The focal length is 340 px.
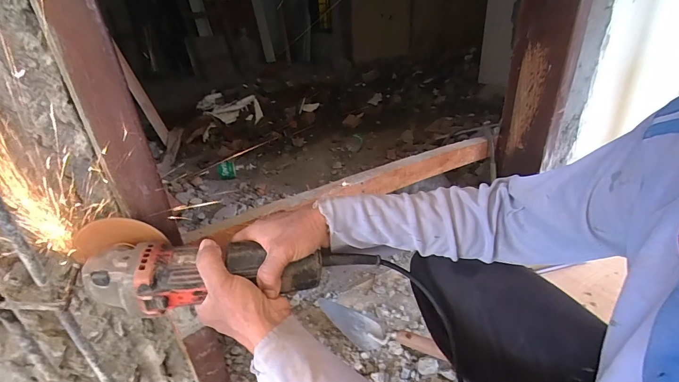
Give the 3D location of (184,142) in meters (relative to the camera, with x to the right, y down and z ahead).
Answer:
(-0.864, -0.269, 1.905)

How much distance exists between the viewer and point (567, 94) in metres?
0.773

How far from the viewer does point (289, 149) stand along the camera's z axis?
189.0 centimetres

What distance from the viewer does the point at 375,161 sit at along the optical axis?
1660mm

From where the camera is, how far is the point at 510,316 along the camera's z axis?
16.13 inches

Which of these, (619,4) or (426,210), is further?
(619,4)

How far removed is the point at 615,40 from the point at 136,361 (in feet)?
3.680

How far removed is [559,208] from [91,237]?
0.478m

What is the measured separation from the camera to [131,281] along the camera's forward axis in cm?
33.0

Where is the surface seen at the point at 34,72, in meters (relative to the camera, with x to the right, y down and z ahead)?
(-0.288, -0.111, 0.322)

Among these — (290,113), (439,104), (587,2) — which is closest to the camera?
(587,2)

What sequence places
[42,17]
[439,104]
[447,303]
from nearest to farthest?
1. [42,17]
2. [447,303]
3. [439,104]

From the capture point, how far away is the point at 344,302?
0.889 meters

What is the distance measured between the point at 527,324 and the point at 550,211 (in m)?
0.161

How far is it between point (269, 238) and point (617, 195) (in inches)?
12.39

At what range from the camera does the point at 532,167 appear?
879 mm

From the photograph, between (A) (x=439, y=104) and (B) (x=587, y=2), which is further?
(A) (x=439, y=104)

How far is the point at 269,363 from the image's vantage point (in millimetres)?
309

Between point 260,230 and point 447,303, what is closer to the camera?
point 260,230

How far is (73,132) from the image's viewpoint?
1.158 feet

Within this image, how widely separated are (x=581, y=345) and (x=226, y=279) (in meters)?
0.403

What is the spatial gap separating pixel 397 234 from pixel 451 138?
1.301m

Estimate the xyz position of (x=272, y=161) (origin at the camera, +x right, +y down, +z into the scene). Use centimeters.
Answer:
(-34.6, -15.4, 176.2)
